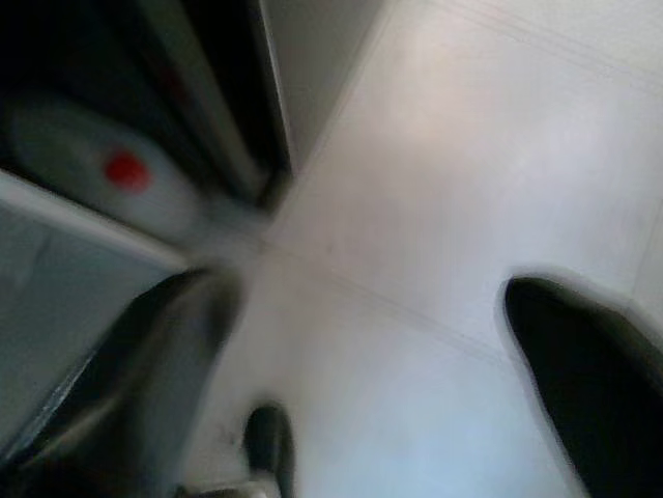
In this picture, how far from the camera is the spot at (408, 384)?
26.1 in
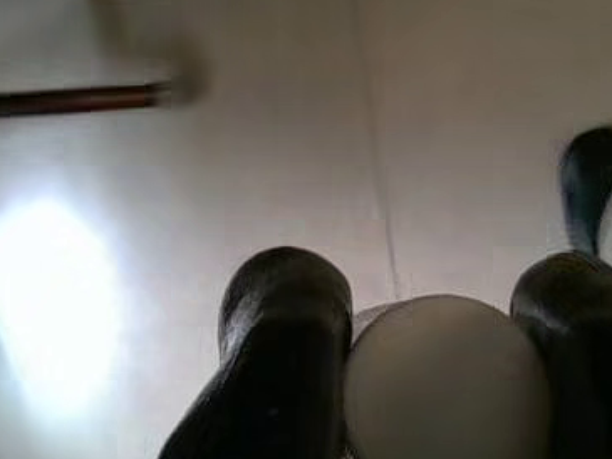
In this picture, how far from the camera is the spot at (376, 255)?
25.5 in
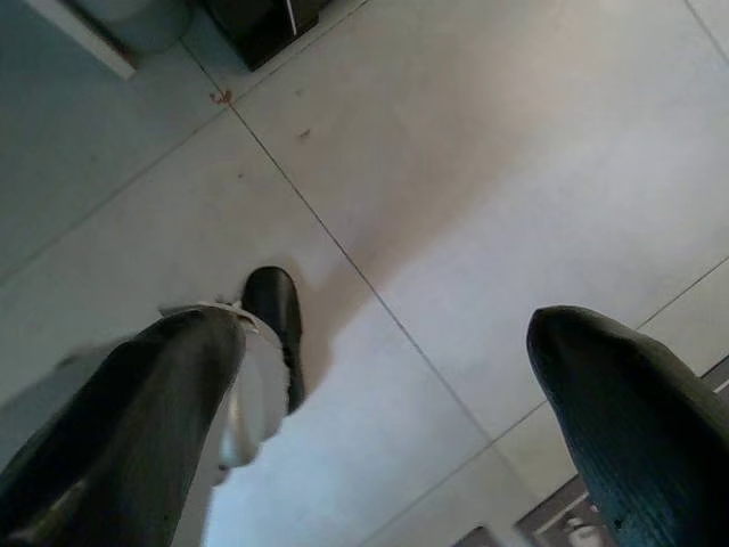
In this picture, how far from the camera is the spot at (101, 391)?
2.5 in
